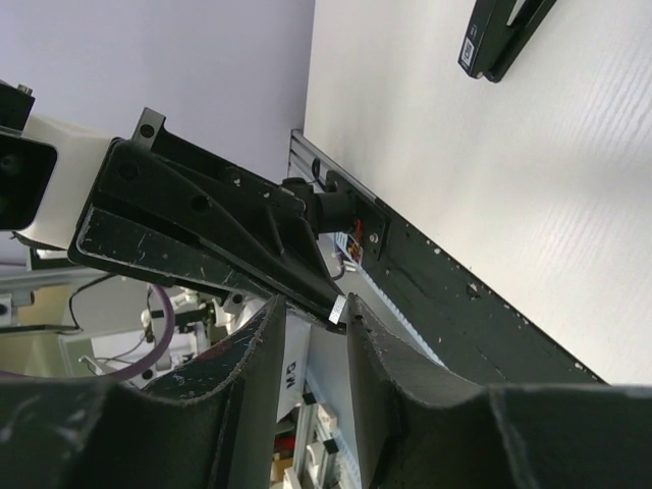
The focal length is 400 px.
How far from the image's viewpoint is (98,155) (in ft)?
0.586

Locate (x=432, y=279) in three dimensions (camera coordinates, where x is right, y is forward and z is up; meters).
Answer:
(0.125, 0.469, -0.037)

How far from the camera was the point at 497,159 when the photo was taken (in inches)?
14.44

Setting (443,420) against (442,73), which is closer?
(443,420)

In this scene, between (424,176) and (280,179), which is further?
(280,179)

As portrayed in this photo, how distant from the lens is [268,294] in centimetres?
16.9

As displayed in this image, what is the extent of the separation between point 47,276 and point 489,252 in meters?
0.805

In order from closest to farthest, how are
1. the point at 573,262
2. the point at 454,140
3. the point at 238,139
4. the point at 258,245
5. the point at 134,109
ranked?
the point at 258,245 → the point at 573,262 → the point at 454,140 → the point at 134,109 → the point at 238,139

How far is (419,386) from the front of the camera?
6.9cm

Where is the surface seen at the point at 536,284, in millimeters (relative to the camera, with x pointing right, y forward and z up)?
(182, 342, -32)

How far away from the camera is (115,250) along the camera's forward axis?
0.173 m

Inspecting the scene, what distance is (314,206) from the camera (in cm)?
57.0

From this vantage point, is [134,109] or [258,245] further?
[134,109]

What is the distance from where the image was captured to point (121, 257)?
17.3 centimetres

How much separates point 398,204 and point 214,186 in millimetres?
359

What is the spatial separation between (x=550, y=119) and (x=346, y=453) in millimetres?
665

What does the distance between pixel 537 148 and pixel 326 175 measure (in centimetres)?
40.8

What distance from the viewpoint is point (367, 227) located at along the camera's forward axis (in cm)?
58.4

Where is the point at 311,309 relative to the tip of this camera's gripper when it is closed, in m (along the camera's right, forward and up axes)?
(-0.002, 0.013, -0.005)

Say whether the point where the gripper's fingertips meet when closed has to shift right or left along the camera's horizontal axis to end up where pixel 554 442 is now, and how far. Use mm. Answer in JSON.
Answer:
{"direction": "right", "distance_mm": 21}

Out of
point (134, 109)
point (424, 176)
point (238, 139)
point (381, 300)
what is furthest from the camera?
point (238, 139)

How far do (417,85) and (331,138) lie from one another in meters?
0.242

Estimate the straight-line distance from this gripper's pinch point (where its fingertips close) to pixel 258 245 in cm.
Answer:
4.0

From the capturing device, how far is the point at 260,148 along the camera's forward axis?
0.850m

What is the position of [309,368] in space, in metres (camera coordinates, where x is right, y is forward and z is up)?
(-0.037, 0.894, -0.270)

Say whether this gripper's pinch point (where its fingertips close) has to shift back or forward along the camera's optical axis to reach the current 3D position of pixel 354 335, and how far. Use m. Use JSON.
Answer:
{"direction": "back", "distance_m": 0.037}

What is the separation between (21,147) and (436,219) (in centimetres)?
38.5
